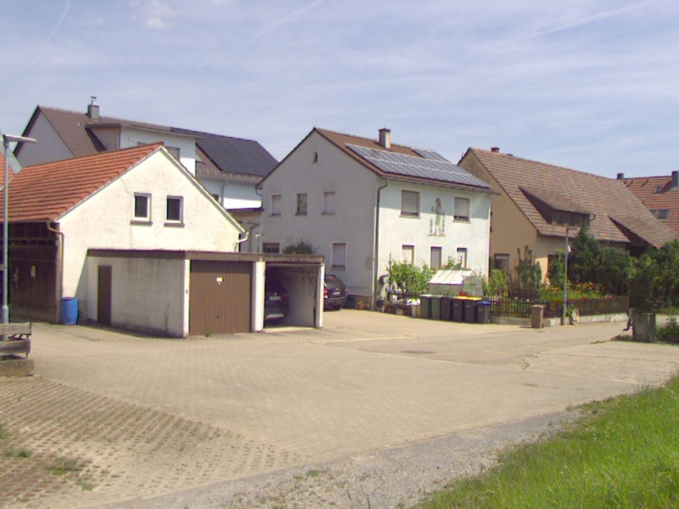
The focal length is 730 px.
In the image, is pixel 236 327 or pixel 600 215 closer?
pixel 236 327

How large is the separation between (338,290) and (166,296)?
49.8 ft

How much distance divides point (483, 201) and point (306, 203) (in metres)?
10.9

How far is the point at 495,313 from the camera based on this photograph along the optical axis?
106 ft

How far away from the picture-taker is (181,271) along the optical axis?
835 inches

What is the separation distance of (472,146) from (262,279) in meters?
31.9

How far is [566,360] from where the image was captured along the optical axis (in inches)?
702

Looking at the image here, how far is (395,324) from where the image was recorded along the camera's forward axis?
29513 millimetres

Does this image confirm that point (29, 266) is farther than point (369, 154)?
No

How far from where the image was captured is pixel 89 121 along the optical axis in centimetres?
4232

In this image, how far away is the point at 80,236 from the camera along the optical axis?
2493 centimetres

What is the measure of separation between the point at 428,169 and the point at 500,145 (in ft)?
53.0

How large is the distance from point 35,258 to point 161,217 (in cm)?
488

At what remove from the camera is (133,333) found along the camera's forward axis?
22.1 meters

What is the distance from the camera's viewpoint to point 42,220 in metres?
24.2

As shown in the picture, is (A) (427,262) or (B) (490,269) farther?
(B) (490,269)

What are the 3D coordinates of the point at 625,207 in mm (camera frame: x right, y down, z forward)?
(23574, -3737, 63196)

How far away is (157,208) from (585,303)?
777 inches

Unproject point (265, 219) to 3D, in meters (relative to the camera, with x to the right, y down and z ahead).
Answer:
(-4.35, -1.96, 42.37)

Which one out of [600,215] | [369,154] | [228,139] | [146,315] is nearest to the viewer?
[146,315]

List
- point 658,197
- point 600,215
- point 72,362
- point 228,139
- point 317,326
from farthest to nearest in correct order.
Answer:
point 658,197 > point 600,215 > point 228,139 > point 317,326 > point 72,362

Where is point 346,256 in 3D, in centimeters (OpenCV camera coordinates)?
(32, 13, 3806)

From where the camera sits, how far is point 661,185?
80.2m
